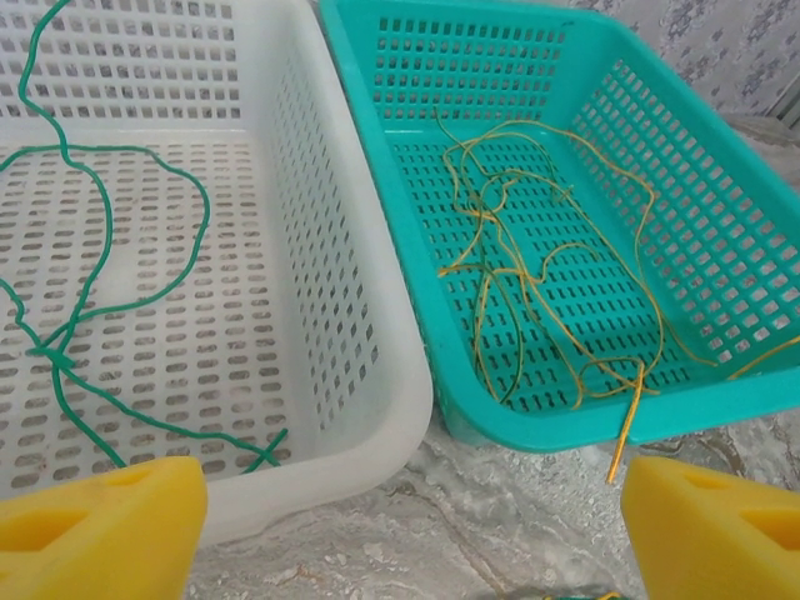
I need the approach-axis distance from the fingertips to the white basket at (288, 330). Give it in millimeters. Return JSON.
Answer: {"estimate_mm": 182}
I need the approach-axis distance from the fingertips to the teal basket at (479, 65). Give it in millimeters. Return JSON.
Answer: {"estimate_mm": 391}
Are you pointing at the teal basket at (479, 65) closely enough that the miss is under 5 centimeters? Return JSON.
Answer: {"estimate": false}
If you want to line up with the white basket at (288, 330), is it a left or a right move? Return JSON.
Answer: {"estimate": "left"}
